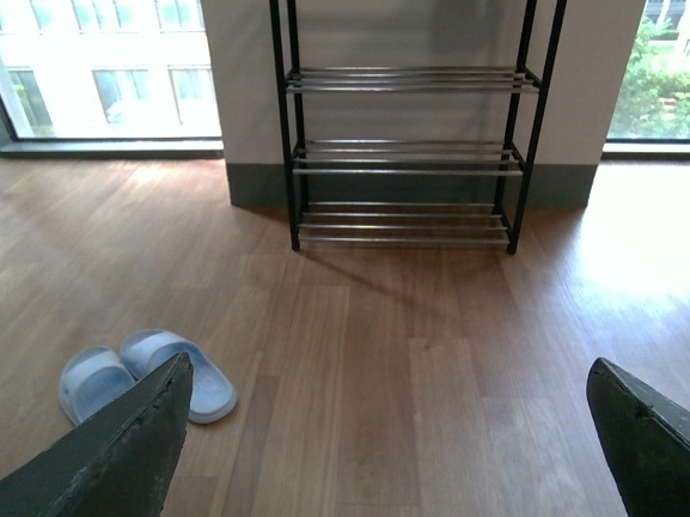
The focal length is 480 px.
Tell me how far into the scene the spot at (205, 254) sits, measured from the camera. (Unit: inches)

It's about 42.7 inches away.

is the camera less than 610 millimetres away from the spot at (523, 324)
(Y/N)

N.

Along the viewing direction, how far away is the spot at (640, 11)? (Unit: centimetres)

Approximately 98.4 centimetres.

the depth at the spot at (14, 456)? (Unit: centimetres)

I'd say 65.4 centimetres.

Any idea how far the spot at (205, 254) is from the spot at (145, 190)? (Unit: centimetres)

About 42.7 centimetres, straight-line.

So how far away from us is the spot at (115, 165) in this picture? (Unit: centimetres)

153.0 centimetres, roughly.

